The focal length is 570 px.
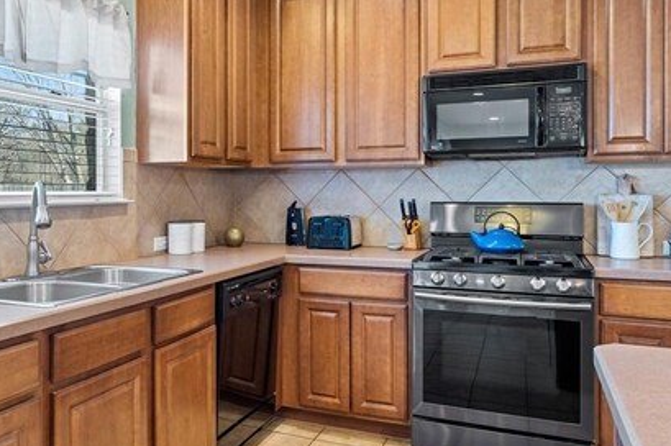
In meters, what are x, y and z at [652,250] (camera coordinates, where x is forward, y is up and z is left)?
(3.05, -0.14, -1.59)

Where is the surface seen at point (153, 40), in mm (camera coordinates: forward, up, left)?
(2737, 911, 908)

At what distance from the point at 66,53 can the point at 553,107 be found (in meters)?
2.24

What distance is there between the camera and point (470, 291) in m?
2.66

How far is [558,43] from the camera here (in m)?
2.88

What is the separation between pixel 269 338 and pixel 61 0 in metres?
1.82

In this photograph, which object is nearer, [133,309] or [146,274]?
[133,309]

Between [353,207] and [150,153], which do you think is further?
[353,207]

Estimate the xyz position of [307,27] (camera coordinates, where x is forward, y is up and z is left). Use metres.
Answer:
(3.26, 1.13, 0.17)

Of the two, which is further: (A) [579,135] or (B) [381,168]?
(B) [381,168]

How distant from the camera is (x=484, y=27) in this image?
297cm

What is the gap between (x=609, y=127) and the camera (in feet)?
9.32

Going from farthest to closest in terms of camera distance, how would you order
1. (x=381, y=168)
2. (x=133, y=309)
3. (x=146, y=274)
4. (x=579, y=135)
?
1. (x=381, y=168)
2. (x=579, y=135)
3. (x=146, y=274)
4. (x=133, y=309)

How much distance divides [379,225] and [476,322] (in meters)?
1.00

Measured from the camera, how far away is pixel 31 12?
208 cm

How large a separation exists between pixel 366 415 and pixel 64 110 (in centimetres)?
207

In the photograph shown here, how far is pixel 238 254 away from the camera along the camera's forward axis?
297 cm

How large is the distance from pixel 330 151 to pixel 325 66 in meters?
0.49

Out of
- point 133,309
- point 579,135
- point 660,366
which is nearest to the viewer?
point 660,366

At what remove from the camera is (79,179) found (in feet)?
8.26

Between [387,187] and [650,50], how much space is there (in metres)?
1.46

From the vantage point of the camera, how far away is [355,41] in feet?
10.5

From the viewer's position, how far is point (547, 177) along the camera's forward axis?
10.5 feet
